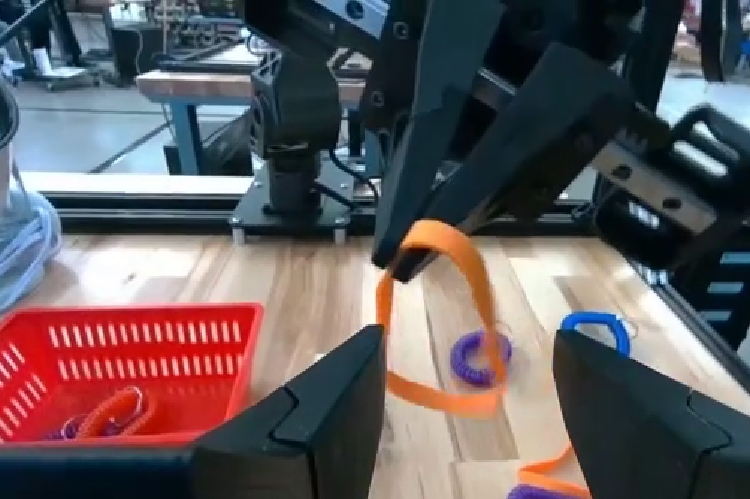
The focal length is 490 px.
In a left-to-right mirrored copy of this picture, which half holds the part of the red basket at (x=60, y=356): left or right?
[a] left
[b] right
[b]
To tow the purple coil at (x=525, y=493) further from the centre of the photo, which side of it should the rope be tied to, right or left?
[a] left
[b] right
[b]
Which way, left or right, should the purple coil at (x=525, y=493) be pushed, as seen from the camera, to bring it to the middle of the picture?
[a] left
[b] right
[a]
